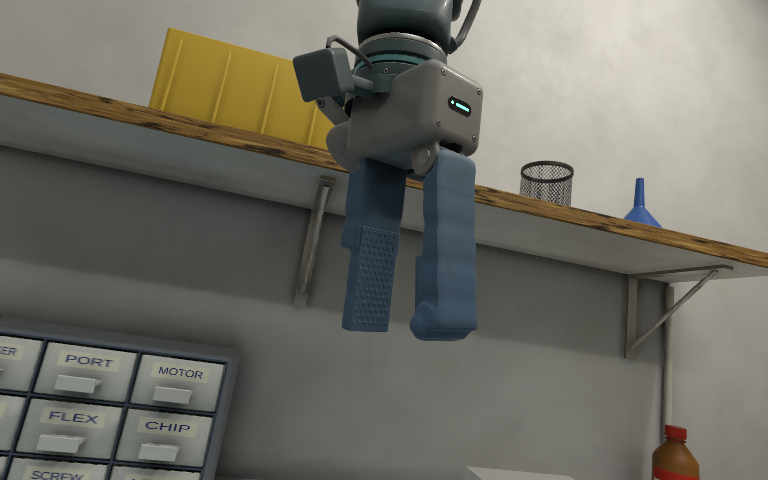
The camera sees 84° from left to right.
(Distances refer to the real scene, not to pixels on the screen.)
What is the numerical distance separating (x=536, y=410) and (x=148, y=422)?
0.603 meters

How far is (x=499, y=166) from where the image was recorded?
0.807m

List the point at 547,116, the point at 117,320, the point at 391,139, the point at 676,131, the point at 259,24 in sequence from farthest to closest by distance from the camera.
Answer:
the point at 676,131 > the point at 547,116 > the point at 259,24 > the point at 117,320 > the point at 391,139

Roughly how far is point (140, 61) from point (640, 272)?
949mm

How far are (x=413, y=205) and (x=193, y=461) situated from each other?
40.7 cm

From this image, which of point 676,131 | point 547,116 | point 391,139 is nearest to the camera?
point 391,139

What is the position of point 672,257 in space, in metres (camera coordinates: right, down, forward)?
(0.446, 0.027, 0.657)

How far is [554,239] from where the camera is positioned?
2.169 ft

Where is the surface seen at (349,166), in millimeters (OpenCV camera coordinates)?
(-27, -58, 337)

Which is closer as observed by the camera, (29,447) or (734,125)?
(29,447)

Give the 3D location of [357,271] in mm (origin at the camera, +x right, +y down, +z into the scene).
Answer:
(-17, 20, 271)

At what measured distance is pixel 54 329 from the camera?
530mm

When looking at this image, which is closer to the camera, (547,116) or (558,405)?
(558,405)

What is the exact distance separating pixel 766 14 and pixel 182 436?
4.944 ft

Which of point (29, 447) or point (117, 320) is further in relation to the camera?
point (117, 320)

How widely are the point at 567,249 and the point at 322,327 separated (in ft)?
1.396

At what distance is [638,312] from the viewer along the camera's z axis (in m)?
0.824

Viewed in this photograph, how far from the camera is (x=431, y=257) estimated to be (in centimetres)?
22.1

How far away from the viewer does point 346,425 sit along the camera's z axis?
0.671 meters

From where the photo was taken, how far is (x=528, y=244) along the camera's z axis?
71.9 centimetres

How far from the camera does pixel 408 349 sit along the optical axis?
2.336ft

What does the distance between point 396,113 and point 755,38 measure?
1244mm

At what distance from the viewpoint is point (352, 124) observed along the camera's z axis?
28.6 cm
